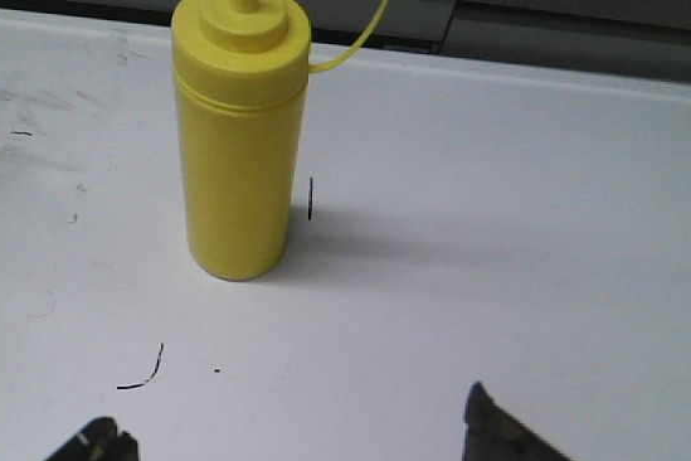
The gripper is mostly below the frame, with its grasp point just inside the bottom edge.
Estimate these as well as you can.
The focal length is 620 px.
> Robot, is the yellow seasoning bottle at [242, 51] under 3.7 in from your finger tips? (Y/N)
N
